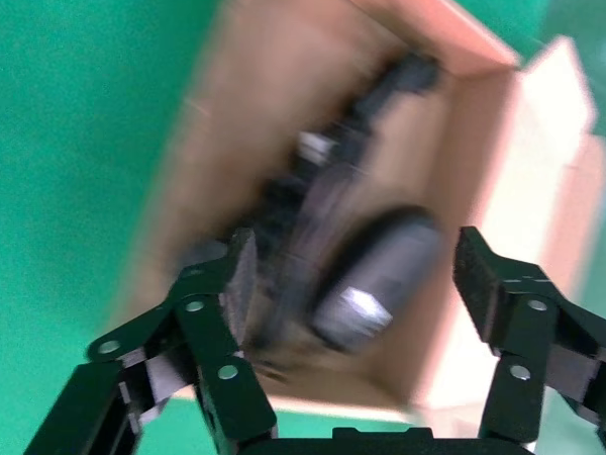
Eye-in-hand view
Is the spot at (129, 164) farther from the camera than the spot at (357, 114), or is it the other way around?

the spot at (357, 114)

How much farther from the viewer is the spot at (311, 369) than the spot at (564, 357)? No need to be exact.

0.20 metres

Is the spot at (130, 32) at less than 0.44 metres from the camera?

yep

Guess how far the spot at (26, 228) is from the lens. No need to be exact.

0.21 metres

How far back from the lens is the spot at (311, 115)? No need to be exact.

0.27 metres

